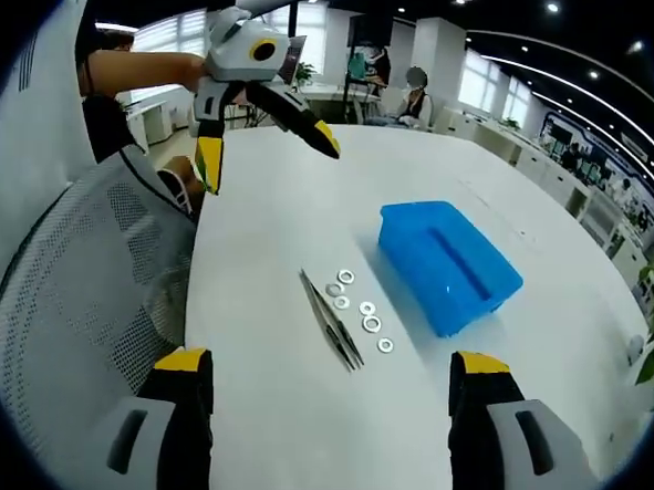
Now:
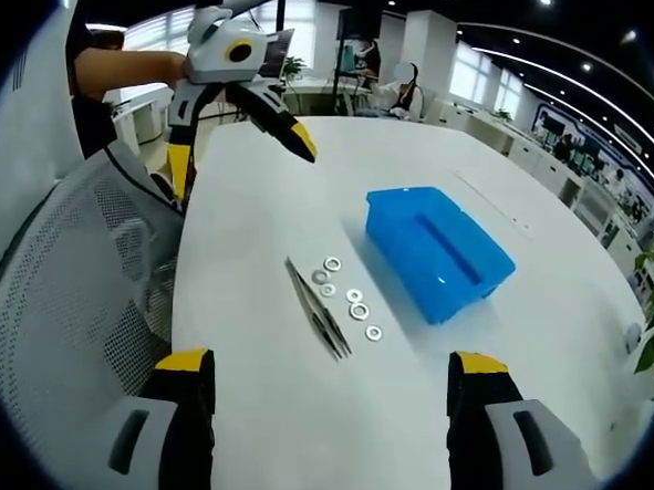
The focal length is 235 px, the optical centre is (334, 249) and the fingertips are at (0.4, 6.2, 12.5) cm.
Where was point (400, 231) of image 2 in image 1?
[413, 245]
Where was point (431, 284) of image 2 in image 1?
[441, 298]
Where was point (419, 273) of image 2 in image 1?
[431, 287]
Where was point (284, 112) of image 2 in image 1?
[307, 110]
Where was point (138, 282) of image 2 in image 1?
[148, 286]
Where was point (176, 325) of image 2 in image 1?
[188, 333]
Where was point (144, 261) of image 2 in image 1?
[155, 265]
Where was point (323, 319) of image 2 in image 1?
[337, 331]
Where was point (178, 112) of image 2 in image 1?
[205, 107]
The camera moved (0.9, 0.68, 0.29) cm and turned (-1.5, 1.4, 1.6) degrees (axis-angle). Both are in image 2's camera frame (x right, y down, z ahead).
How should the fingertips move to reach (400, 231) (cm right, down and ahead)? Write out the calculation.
Same point in image 1: (413, 245)
Lens distortion: small
With the camera's turn undone = (413, 245) rotated by (1.5, -1.4, -1.6) degrees = (407, 237)
Parallax in x = 407 - 400 = 7 px, too small to triangulate
Depth ≈ 22.9 cm
Right of the camera ≈ 6.6 cm
Down from the camera ≈ -1.8 cm
Offset = (right, down, depth) - fingertips = (6.6, -1.8, 22.9) - (0.4, 6.2, 12.5) = (6.2, -8.0, 10.4) cm
Is that point where the fingertips would close? no
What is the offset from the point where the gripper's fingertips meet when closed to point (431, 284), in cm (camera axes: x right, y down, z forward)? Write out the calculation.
Same point in image 1: (441, 298)
Lens distortion: small
With the camera's turn undone = (441, 298) rotated by (1.5, -1.4, -1.6) degrees = (435, 288)
Parallax in x = 435 - 431 = 4 px, too small to triangulate
Depth ≈ 19.9 cm
Right of the camera ≈ 8.8 cm
Down from the camera ≈ 3.2 cm
Offset = (right, down, depth) - fingertips = (8.8, 3.2, 19.9) - (0.4, 6.2, 12.5) = (8.4, -3.0, 7.4) cm
Is that point where the fingertips would close? no
